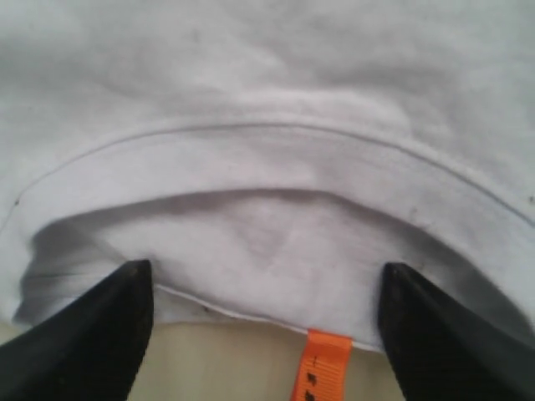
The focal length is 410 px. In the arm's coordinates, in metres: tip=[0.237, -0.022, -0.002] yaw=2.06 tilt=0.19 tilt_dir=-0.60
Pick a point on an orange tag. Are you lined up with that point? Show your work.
Orange tag: pixel (322, 368)
Where the gripper would land: (271, 291)
Gap right in the picture ≈ 0.016 m
Gap up in the picture ≈ -0.015 m
Picture right, in the arm's axes = (cos(yaw), sin(yaw)) = (cos(2.06), sin(2.06)) = (-0.470, 0.883)
Picture up, in the arm's axes = (-sin(yaw), cos(yaw)) = (-0.883, -0.470)
Move = gap right × picture right + gap up × picture up = 0.016 × (-0.470, 0.883) + (-0.015) × (-0.883, -0.470) = (0.006, 0.021) m
New position = tip + move = (0.237, -0.022) + (0.006, 0.021) = (0.243, -0.001) m
Length of the move = √(0.006² + 0.021²) = 0.022 m
Lined up (within 0.02 m)? 0.022 ≥ 0.02, so no
